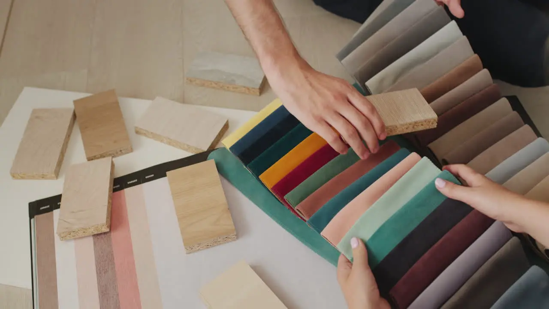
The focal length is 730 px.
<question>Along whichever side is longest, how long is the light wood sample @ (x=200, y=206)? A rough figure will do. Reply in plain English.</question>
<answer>Judging from the image, the light wood sample @ (x=200, y=206) is about 128 mm long.</answer>
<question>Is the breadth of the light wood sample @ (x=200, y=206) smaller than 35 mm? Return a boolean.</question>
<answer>false</answer>
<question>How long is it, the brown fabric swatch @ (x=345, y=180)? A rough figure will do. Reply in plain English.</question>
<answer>The object referred to as the brown fabric swatch @ (x=345, y=180) is roughly 168 mm long.</answer>
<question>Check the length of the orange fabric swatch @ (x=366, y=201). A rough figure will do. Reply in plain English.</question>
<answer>Physically, the orange fabric swatch @ (x=366, y=201) is about 167 mm in length.</answer>
